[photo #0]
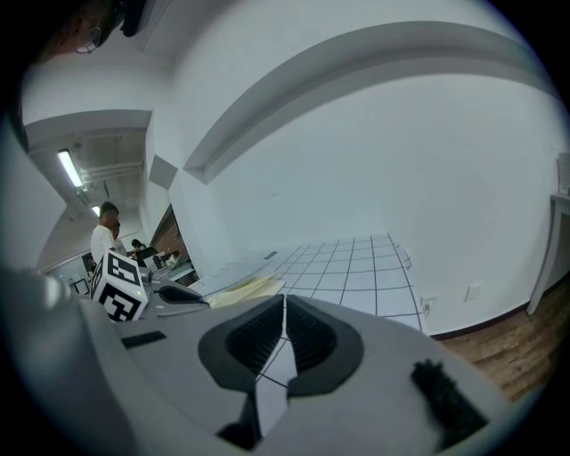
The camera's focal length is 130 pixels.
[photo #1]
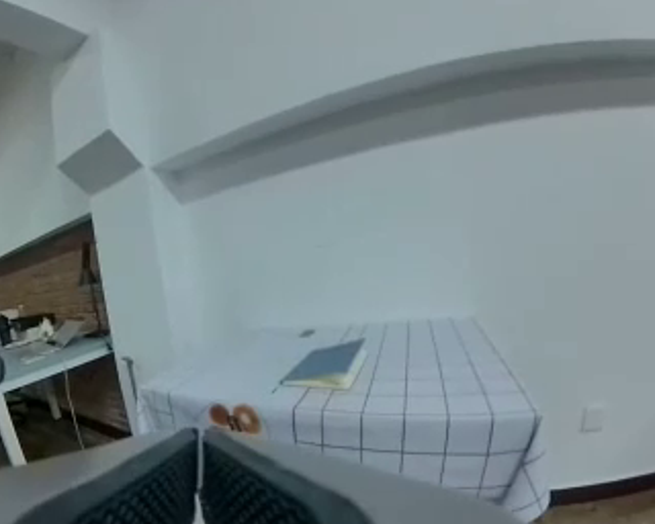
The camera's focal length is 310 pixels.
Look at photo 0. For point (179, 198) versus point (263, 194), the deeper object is point (179, 198).
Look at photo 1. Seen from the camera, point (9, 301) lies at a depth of 65 in.
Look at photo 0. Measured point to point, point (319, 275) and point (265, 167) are 22 in apart.
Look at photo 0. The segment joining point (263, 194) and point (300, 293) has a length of 21 in.
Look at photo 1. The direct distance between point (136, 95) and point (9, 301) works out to 89 in.
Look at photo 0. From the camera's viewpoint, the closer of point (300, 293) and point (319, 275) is point (300, 293).
